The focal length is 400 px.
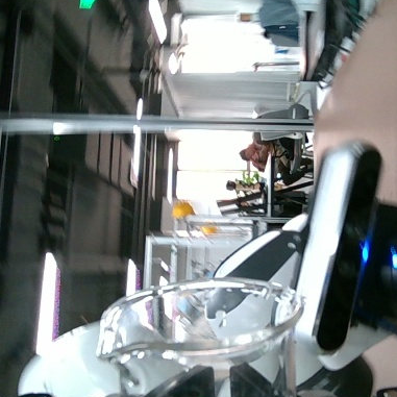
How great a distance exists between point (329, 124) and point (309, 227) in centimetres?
106.1

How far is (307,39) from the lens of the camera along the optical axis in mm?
1365

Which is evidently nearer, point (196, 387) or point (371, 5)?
point (196, 387)

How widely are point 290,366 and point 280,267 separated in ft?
0.433

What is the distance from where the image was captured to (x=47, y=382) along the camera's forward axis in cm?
48.1

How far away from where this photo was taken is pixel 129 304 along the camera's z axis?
0.439ft

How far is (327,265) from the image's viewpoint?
6.91 inches

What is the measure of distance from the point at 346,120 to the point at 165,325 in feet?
3.215

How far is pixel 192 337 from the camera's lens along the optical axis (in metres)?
0.137

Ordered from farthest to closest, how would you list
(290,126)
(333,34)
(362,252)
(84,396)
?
1. (290,126)
2. (333,34)
3. (84,396)
4. (362,252)

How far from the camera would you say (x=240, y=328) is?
0.443ft

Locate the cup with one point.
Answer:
(196,333)

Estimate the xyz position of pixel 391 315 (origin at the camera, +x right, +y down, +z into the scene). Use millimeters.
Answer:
(101, 61, 197)

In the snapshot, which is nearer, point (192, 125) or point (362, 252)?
point (362, 252)

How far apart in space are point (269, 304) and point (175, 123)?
137.4cm

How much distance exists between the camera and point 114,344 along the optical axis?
0.380ft

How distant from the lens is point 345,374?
0.260 meters

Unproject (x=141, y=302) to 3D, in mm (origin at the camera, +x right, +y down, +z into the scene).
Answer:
(-19, 35, 137)
